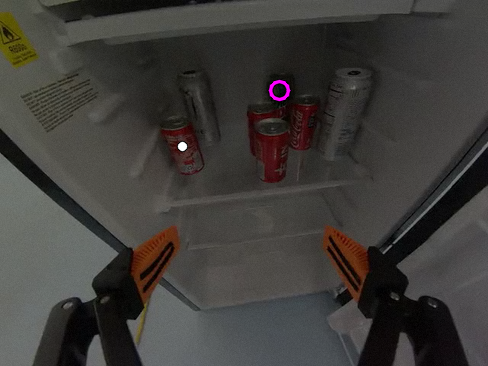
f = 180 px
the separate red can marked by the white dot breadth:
5.4 centimetres
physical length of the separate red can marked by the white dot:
11.0 centimetres
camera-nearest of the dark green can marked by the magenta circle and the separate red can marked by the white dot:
the separate red can
